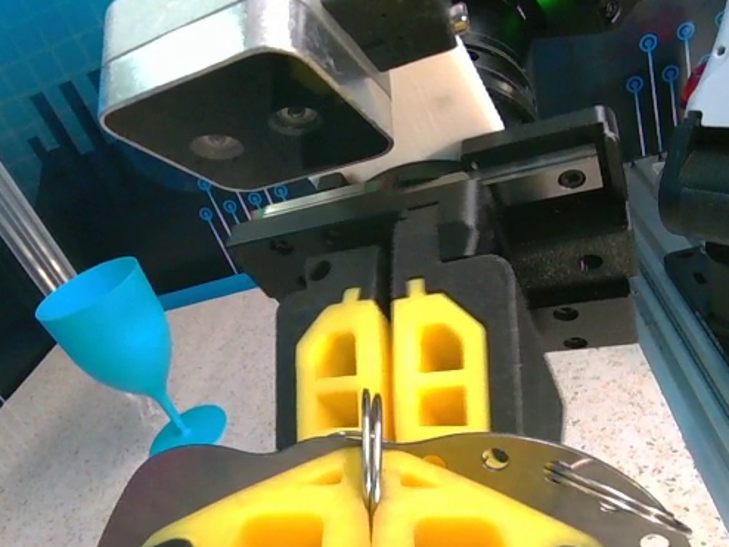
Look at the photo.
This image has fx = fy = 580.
For my depth test, please say which of the spot at 78,33 and the spot at 232,96 is the farther object. Probably the spot at 78,33.
What's the spatial distance between the spot at 371,328 and the spot at 349,376 in centimeters? Looks like 1.1 centimetres.
What's the 3D distance the spot at 496,124 to the spot at 518,392 in centimeters? That's roughly 6.4 centimetres.
So how far away from us is the spot at 518,392 in this picture in centimeters? I'd say 10.5 centimetres.
Could you tell me how far apart the spot at 337,300 and the spot at 232,96 really are in centimeters? Looks like 5.5 centimetres.
